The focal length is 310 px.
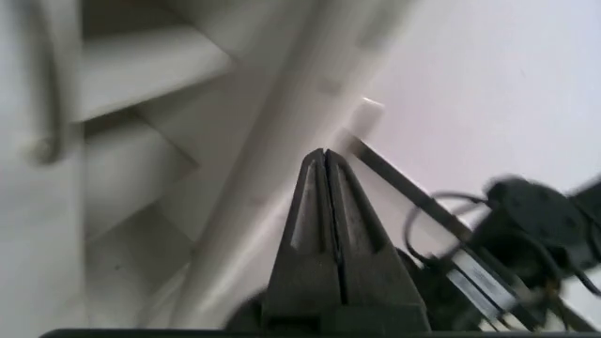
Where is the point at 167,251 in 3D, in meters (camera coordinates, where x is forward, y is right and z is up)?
(0.647, -0.280, -0.168)

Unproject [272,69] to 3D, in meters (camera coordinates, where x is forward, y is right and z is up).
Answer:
(0.396, -0.034, 0.134)

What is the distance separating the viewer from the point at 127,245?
2.011 ft

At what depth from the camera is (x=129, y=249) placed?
612 mm

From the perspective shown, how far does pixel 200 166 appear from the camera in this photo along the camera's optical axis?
552 mm

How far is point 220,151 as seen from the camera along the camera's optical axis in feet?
1.688

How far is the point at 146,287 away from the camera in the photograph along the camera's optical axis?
58.8 cm

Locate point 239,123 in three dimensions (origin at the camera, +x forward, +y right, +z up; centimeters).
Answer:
(46.7, -9.1, 7.5)

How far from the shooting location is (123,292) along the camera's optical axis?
0.563 m

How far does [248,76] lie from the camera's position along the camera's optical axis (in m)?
0.421

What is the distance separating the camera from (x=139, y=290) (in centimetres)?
57.8

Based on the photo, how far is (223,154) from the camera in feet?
1.693
